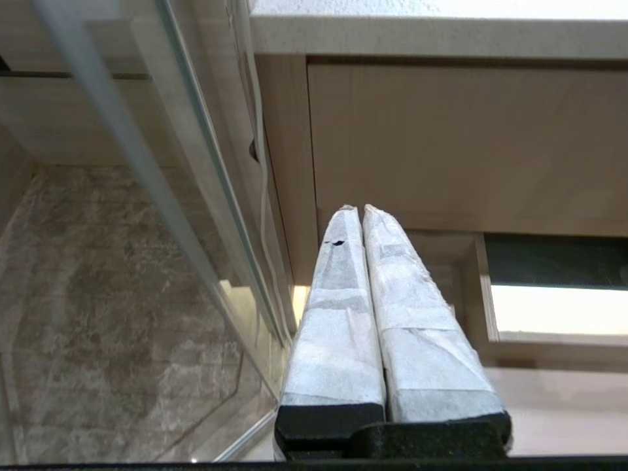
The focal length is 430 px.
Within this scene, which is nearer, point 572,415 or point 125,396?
point 572,415

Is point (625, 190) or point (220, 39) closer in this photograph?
point (220, 39)

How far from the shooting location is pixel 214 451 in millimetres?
897

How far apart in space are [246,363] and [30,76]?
86.4cm

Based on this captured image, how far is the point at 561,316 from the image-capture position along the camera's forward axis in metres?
0.83

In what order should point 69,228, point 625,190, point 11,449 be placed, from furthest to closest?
1. point 69,228
2. point 11,449
3. point 625,190

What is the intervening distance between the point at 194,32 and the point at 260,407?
795 mm

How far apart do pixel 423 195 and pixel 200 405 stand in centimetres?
68.3

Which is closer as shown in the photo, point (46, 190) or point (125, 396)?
point (125, 396)

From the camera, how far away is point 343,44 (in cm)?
40.0

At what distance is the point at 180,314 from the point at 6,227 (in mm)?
607

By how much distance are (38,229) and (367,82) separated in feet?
3.73

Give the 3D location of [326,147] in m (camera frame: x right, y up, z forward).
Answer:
(0.017, 0.113, 0.557)

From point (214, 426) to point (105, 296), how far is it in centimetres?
44.7

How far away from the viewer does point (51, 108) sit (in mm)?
1142

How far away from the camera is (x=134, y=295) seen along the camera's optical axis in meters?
1.10

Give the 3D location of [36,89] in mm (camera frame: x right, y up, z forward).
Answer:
(-694, 366, 1090)

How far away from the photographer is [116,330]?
105.0 centimetres

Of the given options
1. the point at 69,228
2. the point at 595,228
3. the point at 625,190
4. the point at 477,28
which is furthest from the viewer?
the point at 69,228

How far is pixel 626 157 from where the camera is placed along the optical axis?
537mm

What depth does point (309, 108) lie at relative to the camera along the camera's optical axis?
1.655ft

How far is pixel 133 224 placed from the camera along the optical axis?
121.6 centimetres

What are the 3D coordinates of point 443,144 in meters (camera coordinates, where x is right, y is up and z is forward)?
(0.165, 0.115, 0.537)
